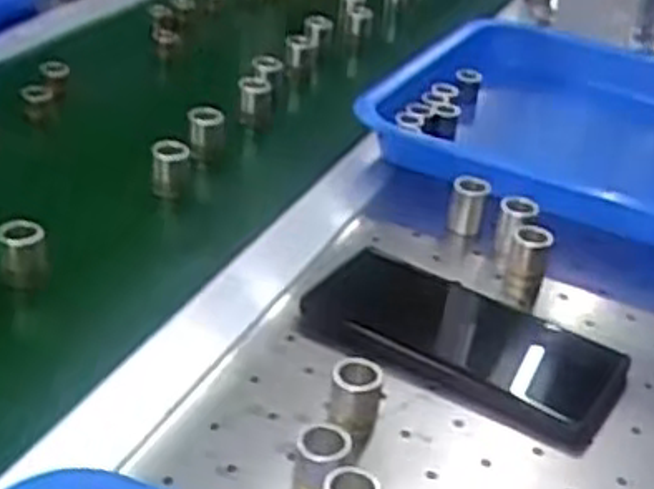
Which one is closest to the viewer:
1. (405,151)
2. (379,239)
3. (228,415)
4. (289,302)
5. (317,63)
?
(228,415)

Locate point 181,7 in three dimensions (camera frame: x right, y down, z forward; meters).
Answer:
(-0.138, -0.225, 0.986)

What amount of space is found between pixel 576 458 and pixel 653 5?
772 millimetres

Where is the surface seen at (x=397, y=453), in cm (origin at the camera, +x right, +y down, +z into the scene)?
(3.2, 9.5, 46.2)

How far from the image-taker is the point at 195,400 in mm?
479

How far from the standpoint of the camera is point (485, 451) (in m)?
0.466

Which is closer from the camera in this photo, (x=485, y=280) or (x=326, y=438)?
(x=326, y=438)

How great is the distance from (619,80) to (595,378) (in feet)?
1.455

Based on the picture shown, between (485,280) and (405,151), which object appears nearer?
(485,280)

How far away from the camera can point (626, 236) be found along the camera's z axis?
633mm

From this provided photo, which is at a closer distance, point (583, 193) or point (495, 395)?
point (495, 395)

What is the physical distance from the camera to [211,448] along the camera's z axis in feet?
1.485

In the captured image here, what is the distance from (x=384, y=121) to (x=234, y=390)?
283 mm

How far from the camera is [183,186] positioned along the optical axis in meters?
0.668

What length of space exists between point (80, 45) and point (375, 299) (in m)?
0.421

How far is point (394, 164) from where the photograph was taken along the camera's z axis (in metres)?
0.720

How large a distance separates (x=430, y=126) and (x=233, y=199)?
0.154m

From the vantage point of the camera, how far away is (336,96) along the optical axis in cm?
94.5

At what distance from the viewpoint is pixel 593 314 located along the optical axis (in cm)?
57.4

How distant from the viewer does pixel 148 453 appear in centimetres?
44.6

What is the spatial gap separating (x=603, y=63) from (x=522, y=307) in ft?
1.309

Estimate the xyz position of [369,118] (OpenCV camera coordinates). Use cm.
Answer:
(3.0, -8.8, 71.4)

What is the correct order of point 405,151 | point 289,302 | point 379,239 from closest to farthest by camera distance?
point 289,302 → point 379,239 → point 405,151
